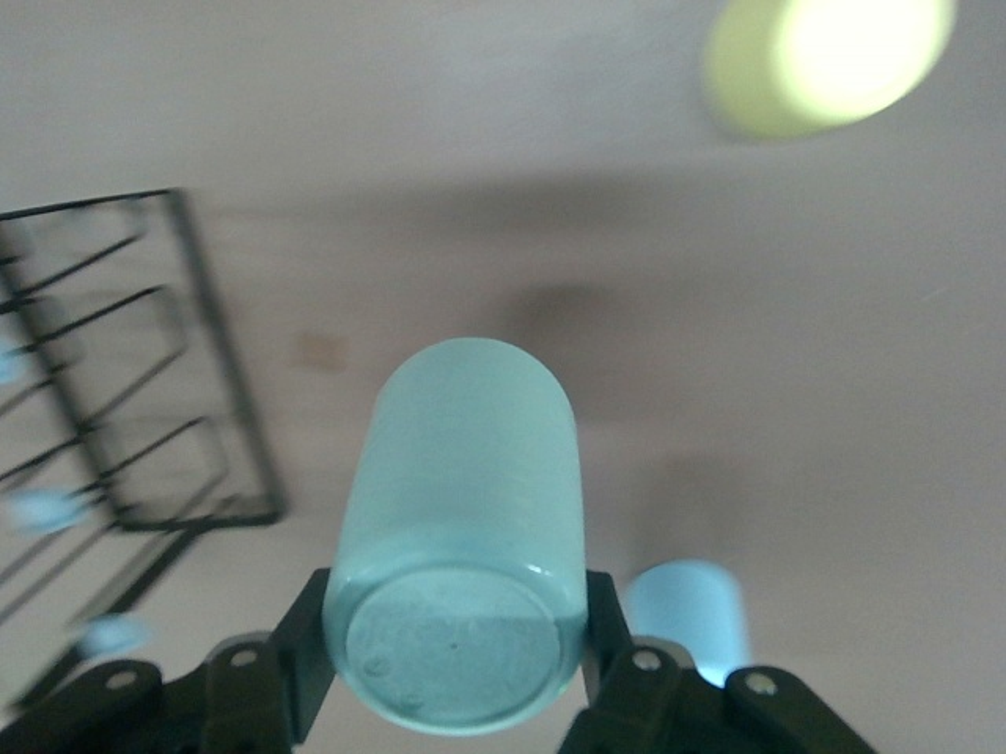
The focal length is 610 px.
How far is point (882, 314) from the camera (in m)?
0.335
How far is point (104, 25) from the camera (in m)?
0.312
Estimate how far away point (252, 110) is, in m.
0.323
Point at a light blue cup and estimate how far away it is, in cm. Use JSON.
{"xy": [456, 600], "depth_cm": 12.3}
